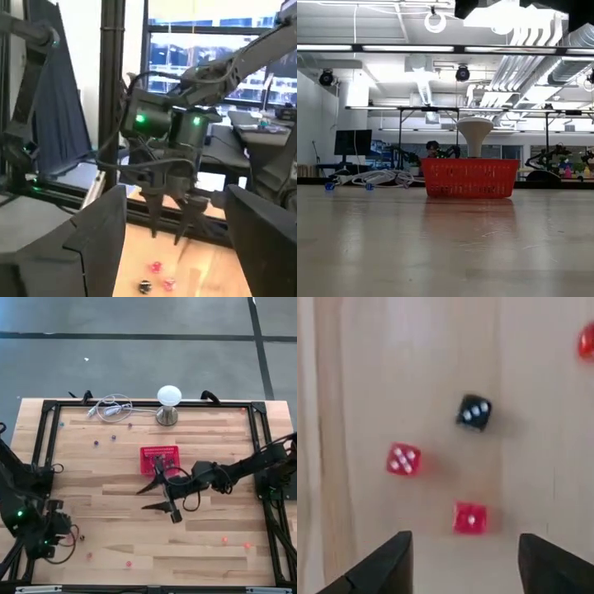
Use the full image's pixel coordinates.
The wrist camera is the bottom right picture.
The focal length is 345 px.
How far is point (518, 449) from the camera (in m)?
0.172
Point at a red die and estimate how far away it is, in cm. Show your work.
Location: (470, 518)
Edge pixels: (455, 518), (487, 518)
Span in the image = 487 − 455 = 32 px
Real span ≈ 1.6 cm
Distance from the camera = focal length × real span ÷ span in the image = 345 × 1.6 ÷ 32 = 17.2 cm
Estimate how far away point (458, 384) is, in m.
0.170
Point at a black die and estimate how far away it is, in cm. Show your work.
Location: (474, 412)
Edge pixels: (459, 407), (489, 416)
Span in the image = √((489 − 459)² + (416 − 407)²) = 31 px
Real span ≈ 1.5 cm
Distance from the camera = focal length × real span ÷ span in the image = 345 × 1.5 ÷ 31 = 16.7 cm
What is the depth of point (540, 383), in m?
0.171
